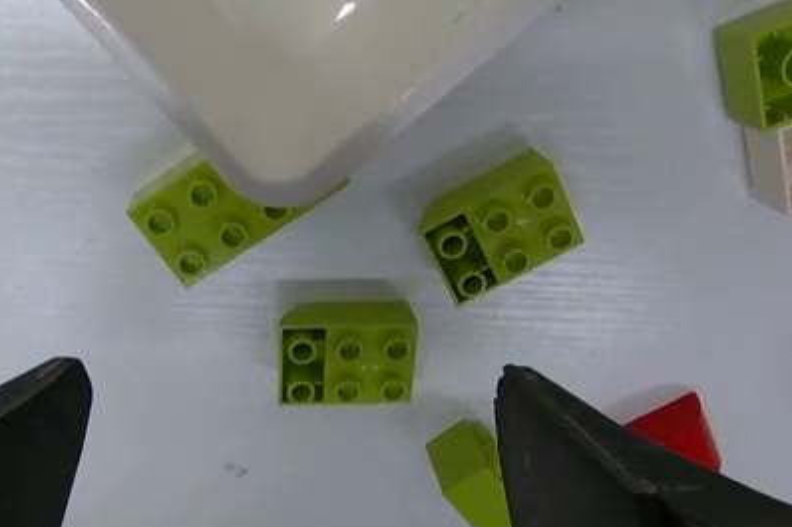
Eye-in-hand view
Operator: If a plate must go to the left of both the small green lego located at x=785, y=56 and the green cube located at x=462, y=454 in the image, which one must it go beside, the green cube located at x=462, y=454 or the small green lego located at x=785, y=56?
Robot: the green cube
Operator: Is the small green lego located at x=785, y=56's pixel x-coordinate less than half the image width?
Robot: no
